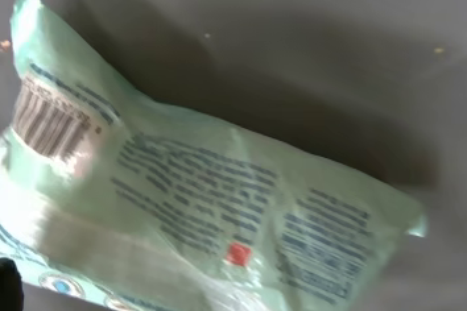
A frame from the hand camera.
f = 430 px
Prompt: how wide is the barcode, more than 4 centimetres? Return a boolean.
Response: False

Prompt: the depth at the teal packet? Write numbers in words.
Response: Eleven centimetres.

